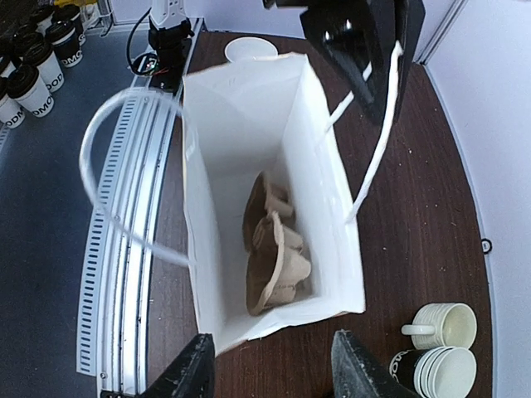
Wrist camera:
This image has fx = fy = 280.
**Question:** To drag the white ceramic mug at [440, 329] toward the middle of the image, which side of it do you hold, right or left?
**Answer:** left

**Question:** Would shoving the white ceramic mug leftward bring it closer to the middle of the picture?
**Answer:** yes

